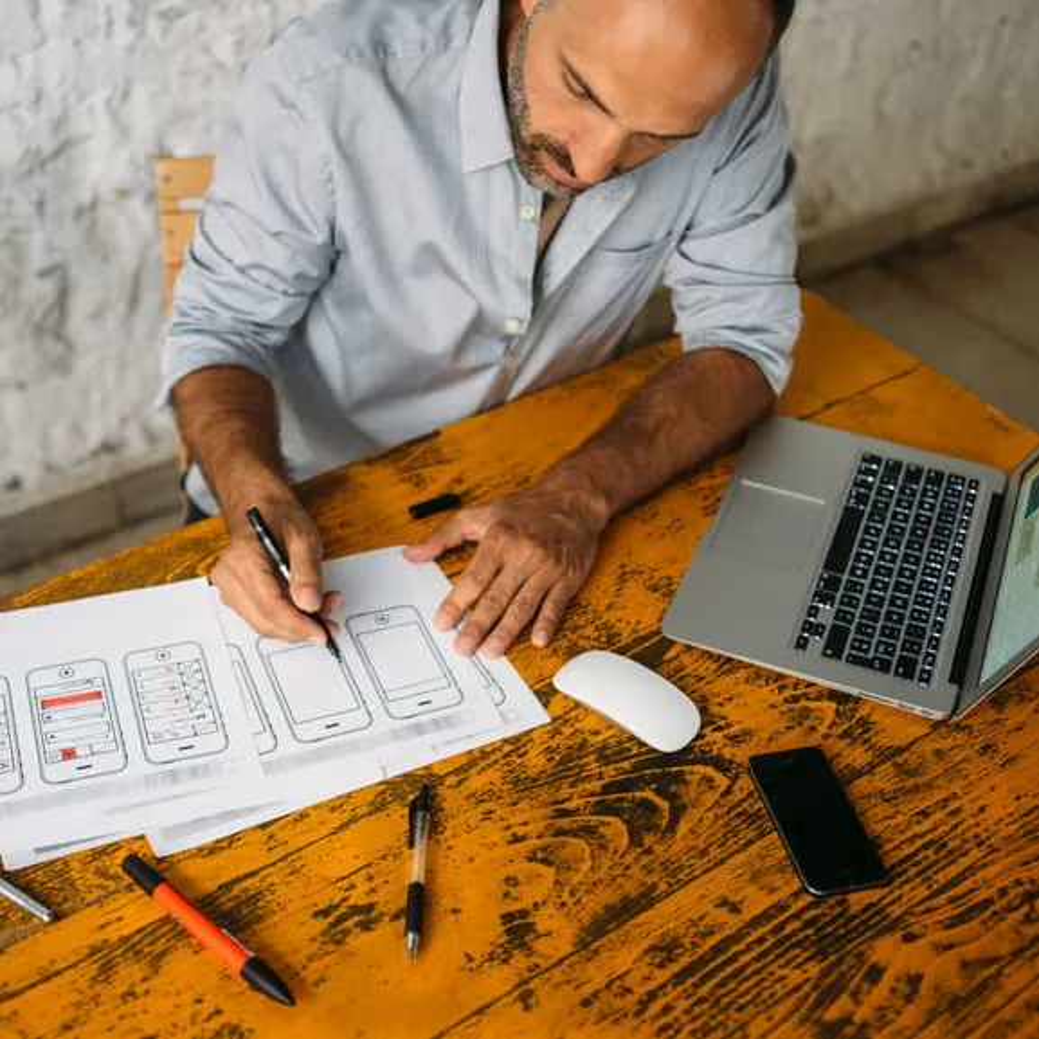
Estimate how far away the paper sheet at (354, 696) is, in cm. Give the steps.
Edge pixels: (147, 837), (538, 698)
Physical size across the line of sight ≈ 36.8 cm
Size in pixels = √((538 - 147)² + (837 - 698)²) = 415 px
Focal length ≈ 1120 px
Depth = focal length · physical size / size in pixels = 1120 · 36.8 / 415 = 99.3 cm
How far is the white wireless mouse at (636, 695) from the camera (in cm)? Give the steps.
Edge pixels: (569, 660), (696, 737)
Physical size across the line of sight ≈ 13.4 cm
Size in pixels = √((696 - 569)² + (737 - 660)²) = 149 px
Depth = focal length · physical size / size in pixels = 1120 · 13.4 / 149 = 100.7 cm
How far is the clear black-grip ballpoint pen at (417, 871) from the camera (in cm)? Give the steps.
Edge pixels: (423, 786), (410, 958)
Physical size across the line of sight ≈ 13.3 cm
Size in pixels = √((423 - 410)² + (958 - 786)²) = 172 px
Depth = focal length · physical size / size in pixels = 1120 · 13.3 / 172 = 86.6 cm
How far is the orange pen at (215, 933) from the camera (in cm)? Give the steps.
Edge pixels: (123, 860), (293, 1006)
Physical size across the line of sight ≈ 15.9 cm
Size in pixels = √((293 - 123)² + (1006 - 860)²) = 224 px
Depth = focal length · physical size / size in pixels = 1120 · 15.9 / 224 = 79.5 cm
